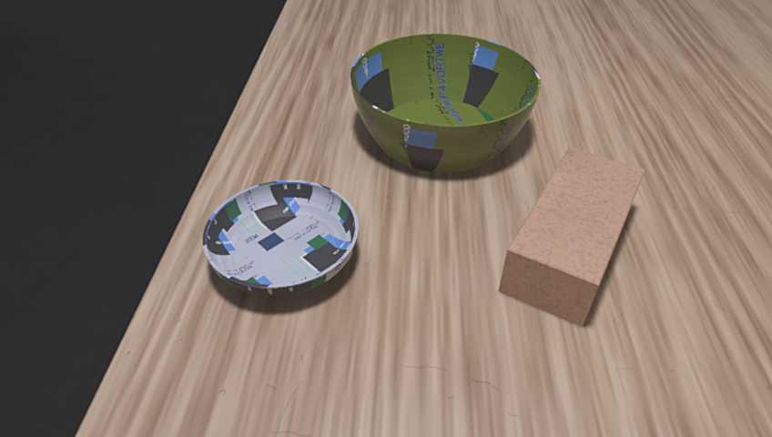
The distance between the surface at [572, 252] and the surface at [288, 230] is 17.8 cm.
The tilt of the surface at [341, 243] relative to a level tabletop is 38°.
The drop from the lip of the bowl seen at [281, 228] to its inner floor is 1.9 cm.
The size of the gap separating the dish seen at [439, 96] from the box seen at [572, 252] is 3.8 cm.
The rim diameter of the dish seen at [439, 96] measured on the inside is 14.1 cm.
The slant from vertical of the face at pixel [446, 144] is 14°.
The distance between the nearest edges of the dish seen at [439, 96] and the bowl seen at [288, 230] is 6.2 cm.
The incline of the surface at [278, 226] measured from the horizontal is 0°.
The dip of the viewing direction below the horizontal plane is 43°.
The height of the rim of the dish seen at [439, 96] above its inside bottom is 5.2 cm.
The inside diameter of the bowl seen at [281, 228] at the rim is 9.0 cm.
